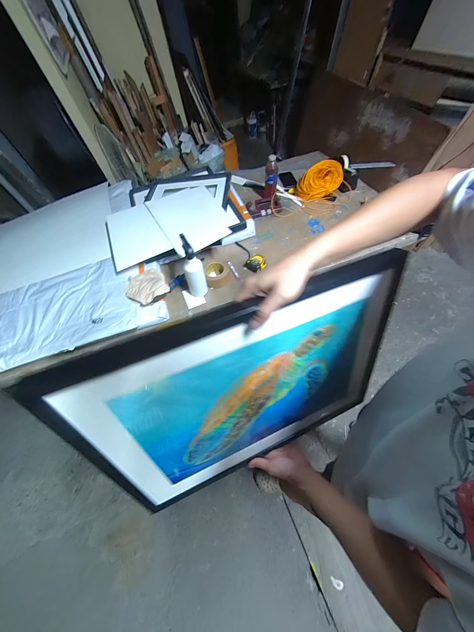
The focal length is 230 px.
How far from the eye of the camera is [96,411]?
12.06 inches

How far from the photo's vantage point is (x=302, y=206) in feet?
3.81

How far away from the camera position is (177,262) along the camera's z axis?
958mm

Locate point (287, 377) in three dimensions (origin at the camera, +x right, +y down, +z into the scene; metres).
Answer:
(0.096, 0.118, 0.437)

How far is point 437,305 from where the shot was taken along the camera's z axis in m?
1.67

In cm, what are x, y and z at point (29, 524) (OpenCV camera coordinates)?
(-108.3, 108.7, 118.6)

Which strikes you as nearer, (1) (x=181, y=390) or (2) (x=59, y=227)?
(1) (x=181, y=390)

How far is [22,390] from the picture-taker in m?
0.26

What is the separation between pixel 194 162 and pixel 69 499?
238.0cm

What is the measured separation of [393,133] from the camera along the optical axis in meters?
1.72

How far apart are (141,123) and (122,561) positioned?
2.69m

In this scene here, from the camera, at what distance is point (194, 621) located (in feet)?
3.23

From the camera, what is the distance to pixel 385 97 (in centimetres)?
182.7

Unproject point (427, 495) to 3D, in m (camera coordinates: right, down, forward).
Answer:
(0.229, 0.215, 0.272)

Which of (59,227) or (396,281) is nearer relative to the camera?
(396,281)

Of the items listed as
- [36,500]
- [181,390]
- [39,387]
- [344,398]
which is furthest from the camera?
[36,500]

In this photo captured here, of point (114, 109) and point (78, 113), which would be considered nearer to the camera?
point (78, 113)

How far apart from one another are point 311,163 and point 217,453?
5.200 ft

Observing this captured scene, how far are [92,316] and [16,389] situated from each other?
630 mm

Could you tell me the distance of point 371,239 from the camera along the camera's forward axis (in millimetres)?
339

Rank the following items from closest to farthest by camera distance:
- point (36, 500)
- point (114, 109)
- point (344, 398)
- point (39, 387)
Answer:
point (39, 387), point (344, 398), point (36, 500), point (114, 109)

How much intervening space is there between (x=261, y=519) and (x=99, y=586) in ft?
2.63

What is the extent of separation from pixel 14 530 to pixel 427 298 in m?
2.92
